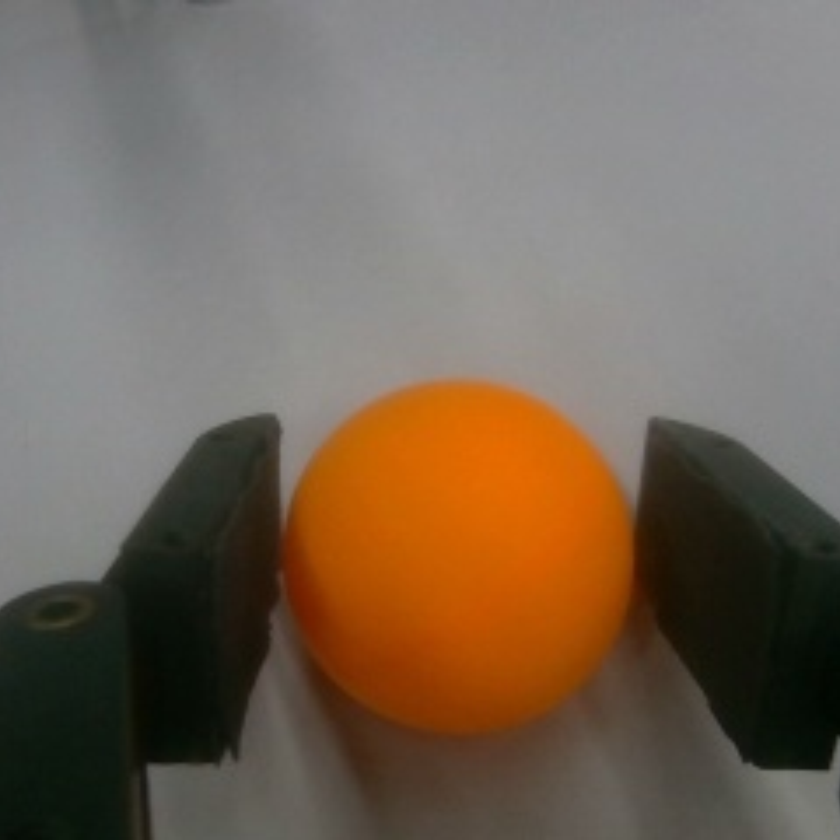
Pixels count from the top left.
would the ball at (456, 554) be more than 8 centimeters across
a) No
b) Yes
a

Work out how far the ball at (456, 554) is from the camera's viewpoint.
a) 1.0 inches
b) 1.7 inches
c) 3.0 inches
c

